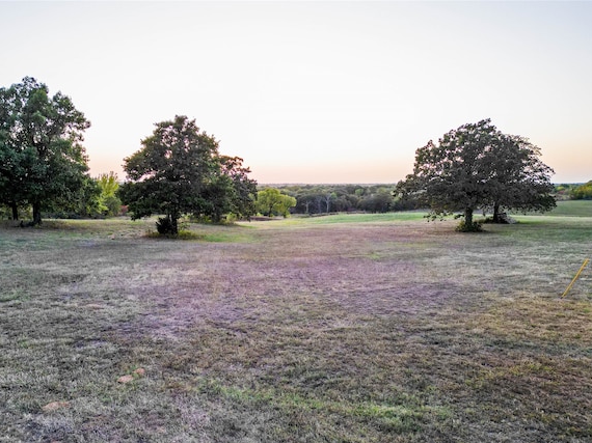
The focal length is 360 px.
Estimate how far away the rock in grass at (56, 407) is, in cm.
267.8
